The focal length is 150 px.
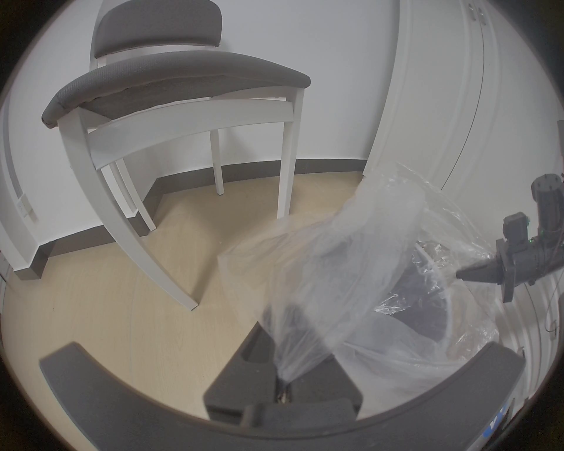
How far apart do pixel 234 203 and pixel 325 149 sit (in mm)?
609

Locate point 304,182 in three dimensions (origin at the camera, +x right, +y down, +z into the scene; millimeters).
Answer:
(126, -239, 805)

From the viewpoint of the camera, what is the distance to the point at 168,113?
114 millimetres

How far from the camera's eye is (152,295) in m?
0.315

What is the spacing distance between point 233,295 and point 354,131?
3.402ft

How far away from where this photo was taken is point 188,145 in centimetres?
55.8

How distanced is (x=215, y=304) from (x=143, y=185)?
53.0 centimetres

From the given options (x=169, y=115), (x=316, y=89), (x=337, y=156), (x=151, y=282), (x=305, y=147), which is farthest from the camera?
(x=337, y=156)

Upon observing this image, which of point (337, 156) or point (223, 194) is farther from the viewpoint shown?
point (337, 156)

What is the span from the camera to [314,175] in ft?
2.889

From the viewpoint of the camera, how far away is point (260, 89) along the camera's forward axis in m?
0.262

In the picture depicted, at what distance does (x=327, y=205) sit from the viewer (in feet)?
2.204

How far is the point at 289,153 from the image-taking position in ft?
1.017

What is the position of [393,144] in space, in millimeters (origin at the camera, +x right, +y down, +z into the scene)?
(504, -366, 536)

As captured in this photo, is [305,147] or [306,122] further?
[305,147]

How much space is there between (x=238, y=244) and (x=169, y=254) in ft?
0.756

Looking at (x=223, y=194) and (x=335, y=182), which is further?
(x=335, y=182)

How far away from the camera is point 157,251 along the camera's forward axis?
16.43 inches

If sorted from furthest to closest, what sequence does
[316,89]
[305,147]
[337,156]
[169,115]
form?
[337,156]
[305,147]
[316,89]
[169,115]

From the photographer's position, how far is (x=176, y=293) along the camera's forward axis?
0.821 ft

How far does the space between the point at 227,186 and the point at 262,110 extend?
1.868 ft

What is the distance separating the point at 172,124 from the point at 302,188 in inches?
26.63

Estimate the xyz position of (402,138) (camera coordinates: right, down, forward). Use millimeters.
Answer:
(519, -376, 484)
